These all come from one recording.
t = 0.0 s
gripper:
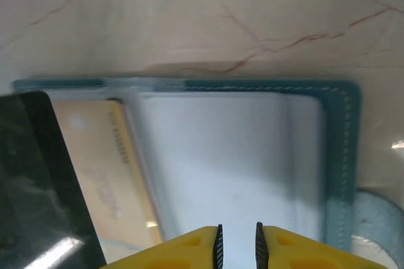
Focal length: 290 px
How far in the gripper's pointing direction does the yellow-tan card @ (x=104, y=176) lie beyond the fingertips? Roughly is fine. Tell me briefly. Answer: 5 cm forward.
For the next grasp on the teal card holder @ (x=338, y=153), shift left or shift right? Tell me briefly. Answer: Right, as far as I can tell.
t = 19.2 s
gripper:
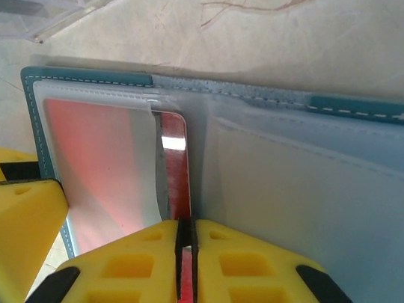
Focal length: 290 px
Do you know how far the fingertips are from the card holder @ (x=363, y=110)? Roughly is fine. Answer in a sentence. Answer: I'd put it at 6 cm.
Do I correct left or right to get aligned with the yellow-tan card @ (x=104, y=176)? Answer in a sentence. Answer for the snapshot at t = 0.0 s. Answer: For the yellow-tan card @ (x=104, y=176), it's left.
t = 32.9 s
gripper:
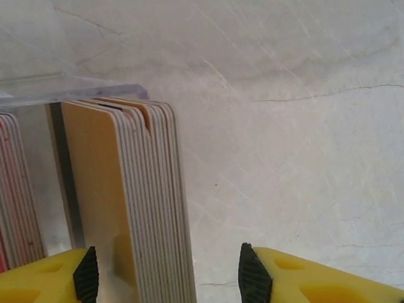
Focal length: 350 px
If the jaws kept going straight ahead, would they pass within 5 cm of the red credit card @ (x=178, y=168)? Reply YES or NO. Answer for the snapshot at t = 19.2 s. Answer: YES.
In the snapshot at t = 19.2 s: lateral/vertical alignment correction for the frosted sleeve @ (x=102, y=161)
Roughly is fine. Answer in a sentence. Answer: Shift it 3 cm left and 2 cm up.
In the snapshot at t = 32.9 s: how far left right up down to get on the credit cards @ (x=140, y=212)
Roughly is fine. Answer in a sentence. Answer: The offset is 1 cm left and 2 cm up.
